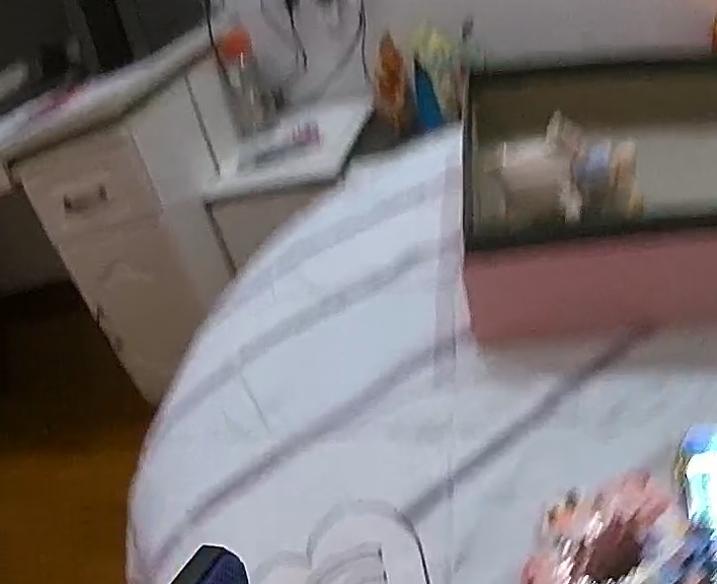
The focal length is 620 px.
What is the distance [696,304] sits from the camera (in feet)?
0.793

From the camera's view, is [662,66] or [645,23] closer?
[662,66]

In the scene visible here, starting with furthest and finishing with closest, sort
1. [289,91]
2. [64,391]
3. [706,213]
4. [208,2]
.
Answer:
1. [64,391]
2. [289,91]
3. [208,2]
4. [706,213]

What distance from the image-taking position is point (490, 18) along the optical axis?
130.6cm

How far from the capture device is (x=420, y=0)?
1.316 meters

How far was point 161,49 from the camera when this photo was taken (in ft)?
3.988

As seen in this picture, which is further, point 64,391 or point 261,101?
point 64,391

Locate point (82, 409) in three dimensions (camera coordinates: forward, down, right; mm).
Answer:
(1556, 285, -759)

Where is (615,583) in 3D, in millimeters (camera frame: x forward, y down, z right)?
(149, 81, 69)

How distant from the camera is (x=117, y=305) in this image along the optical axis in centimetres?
128.7

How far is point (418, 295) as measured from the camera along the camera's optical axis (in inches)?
12.37

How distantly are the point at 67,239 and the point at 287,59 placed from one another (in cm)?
65.7

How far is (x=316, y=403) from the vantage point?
0.269 metres

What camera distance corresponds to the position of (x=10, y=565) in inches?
46.75

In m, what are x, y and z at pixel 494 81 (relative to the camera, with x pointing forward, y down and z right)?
(0.427, -0.153, 0.092)

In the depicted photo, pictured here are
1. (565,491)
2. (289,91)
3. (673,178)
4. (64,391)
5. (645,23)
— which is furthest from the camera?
(64,391)

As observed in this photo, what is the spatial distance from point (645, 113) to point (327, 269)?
261 millimetres

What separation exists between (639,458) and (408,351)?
0.381 ft

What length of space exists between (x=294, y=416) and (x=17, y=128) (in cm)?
119.2

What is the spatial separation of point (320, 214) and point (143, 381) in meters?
1.152

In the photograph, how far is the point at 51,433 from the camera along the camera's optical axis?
151.5 cm

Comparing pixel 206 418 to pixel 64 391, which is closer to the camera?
pixel 206 418

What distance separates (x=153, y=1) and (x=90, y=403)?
1004mm
